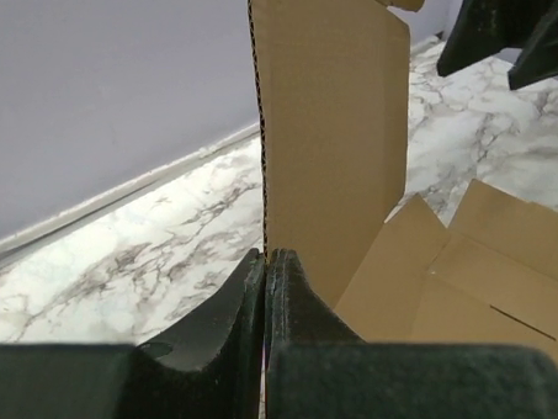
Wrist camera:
pixel column 160, row 142 minus pixel column 428, row 339 depth (inches): 8.2
depth to pixel column 12, row 272 (inches): 19.2
pixel column 535, row 58 depth value (inches): 13.5
pixel column 245, row 127 depth from viewpoint (inches): 26.8
